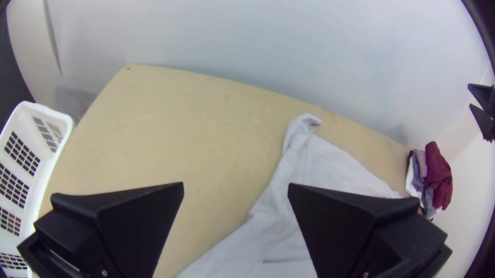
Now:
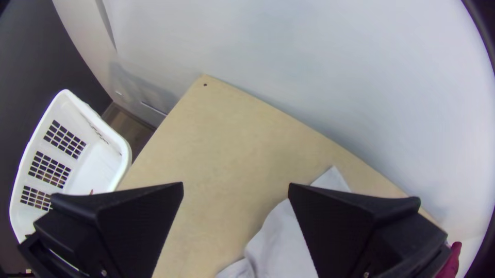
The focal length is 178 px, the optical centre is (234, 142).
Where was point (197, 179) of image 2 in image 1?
[125, 123]
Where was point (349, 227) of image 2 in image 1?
on the gripper
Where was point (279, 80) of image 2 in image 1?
[180, 46]
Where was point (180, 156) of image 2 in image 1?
[111, 112]
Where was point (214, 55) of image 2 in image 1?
[134, 43]
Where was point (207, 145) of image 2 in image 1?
[132, 101]
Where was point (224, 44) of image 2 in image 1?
[139, 31]
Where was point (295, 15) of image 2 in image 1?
out of view
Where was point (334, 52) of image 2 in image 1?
[210, 9]
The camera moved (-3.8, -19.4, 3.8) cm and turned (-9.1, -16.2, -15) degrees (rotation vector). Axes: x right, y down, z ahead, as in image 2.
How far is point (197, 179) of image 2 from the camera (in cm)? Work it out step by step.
In image 1: (125, 123)
Lens distortion: too large to triangulate
Depth ≈ 29.4 cm
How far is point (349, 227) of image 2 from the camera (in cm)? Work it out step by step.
In image 1: it moves with the camera, so can't triangulate
Depth ≈ 5.0 cm
